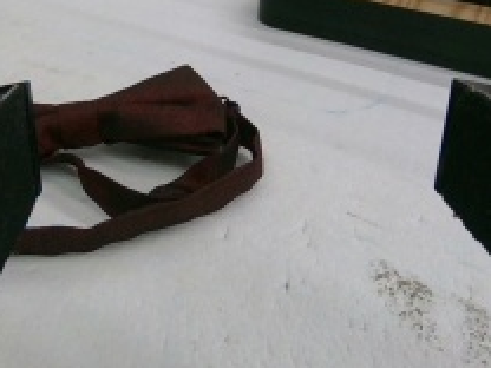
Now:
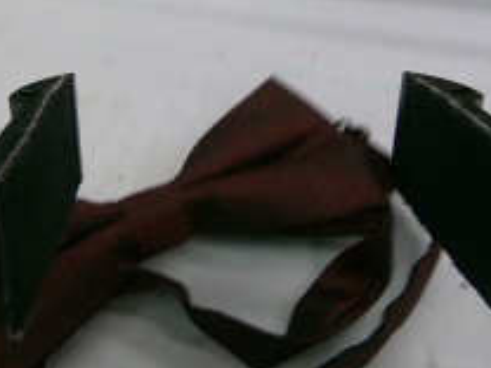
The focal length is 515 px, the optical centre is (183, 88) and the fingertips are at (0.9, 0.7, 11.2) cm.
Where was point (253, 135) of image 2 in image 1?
[158, 90]
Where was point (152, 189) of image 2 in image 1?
[79, 102]
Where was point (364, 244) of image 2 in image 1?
[206, 160]
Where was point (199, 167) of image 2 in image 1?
[115, 98]
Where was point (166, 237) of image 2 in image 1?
[81, 130]
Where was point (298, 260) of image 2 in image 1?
[167, 170]
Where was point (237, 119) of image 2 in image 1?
[151, 81]
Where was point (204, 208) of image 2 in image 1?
[108, 117]
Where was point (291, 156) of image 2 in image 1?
[177, 104]
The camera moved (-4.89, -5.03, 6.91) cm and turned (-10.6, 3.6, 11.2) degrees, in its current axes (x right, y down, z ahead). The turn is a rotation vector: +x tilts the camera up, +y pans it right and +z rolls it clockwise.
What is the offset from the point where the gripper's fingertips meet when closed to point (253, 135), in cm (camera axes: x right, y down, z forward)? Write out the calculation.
Same point in image 1: (158, 90)
Lens distortion: small
Corrected for the turn = (158, 90) rotated by (10.6, -3.6, -11.2) degrees = (116, 2)
Disparity in x = 116 - 253 = -137 px
Pixels from centre = 116 - 183 = -67 px
Depth = (focal length * move right - pixels from centre * move ahead) / disparity = (515 * (-4.89) - (-67) * 6.91) / (-137) = (-2518.35 - (-462.97)) / (-137) = -2055.38 / (-137) = 15.0 cm
Right of the camera = (x - centre x) * depth / focal length = (253 - 183) * 15.0 / 515 = 2.0 cm
Down from the camera = (y - centre y) * depth / focal length = (135 - 88) * 15.0 / 515 = 1.4 cm
Offset = (right, down, depth) - fingertips = (2.0, 1.4, 15.0) - (0.9, 0.7, 11.2) = (1.1, 0.7, 3.8) cm
Between the fingers? no
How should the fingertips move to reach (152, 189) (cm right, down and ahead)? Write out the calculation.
Same point in image 1: (79, 102)
Lens distortion: small
Corrected for the turn = (79, 102) rotated by (10.6, -3.6, -11.2) degrees = (39, 30)
Disparity in y = 30 - 189 = -159 px
Pixels from centre = 30 - 88 = -58 px
Depth = (focal length * move down - pixels from centre * move ahead) / disparity = (515 * (-5.03) - (-58) * 6.91) / (-159) = (-2590.45 - (-400.78)) / (-159) = -2189.67 / (-159) = 13.8 cm
Right of the camera = (x - centre x) * depth / focal length = (152 - 183) * 13.8 / 515 = -0.8 cm
Down from the camera = (y - centre y) * depth / focal length = (189 - 88) * 13.8 / 515 = 2.7 cm
Offset = (right, down, depth) - fingertips = (-0.8, 2.7, 13.8) - (0.9, 0.7, 11.2) = (-1.7, 2.0, 2.6) cm
Between the fingers? no
